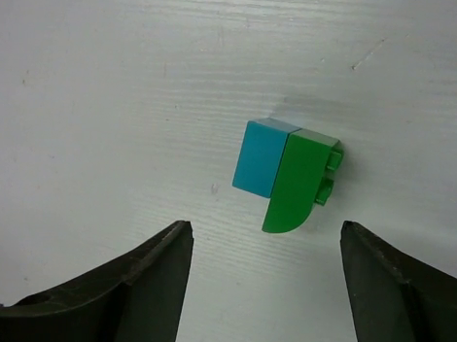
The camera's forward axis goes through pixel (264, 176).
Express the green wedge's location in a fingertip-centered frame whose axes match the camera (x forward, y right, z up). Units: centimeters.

1.9, 1.4, 1.5

